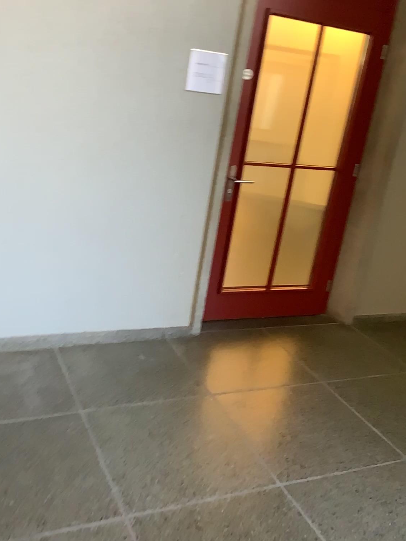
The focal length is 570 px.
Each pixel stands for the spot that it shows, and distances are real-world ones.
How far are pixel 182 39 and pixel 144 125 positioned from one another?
0.49 m

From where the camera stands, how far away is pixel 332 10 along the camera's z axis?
3429 mm

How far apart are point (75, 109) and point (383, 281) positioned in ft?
8.59

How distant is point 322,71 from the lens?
3.55 m

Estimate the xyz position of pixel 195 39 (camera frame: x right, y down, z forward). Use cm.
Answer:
(-4, -123, 298)

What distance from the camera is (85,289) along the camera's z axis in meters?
3.25

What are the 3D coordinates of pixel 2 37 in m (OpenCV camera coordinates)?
(-0.93, -1.08, 2.57)

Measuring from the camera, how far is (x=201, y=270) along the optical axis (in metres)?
3.53

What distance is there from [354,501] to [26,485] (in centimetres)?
133

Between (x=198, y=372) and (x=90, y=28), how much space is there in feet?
6.26

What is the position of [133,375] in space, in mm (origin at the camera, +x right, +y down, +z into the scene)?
(-374, 565, 3112)

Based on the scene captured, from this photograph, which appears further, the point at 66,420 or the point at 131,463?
the point at 66,420

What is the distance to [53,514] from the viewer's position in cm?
212

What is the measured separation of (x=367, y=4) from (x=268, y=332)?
7.23ft

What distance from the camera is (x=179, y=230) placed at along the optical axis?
11.1ft

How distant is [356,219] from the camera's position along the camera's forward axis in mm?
3972

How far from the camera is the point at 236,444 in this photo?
8.78ft

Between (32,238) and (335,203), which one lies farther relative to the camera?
(335,203)

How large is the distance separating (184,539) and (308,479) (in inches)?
26.1

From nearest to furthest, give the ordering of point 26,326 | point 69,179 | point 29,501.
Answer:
1. point 29,501
2. point 69,179
3. point 26,326

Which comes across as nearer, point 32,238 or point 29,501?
point 29,501

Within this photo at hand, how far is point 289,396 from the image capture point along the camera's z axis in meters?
3.15

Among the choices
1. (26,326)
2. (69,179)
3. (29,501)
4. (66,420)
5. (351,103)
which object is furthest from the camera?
(351,103)
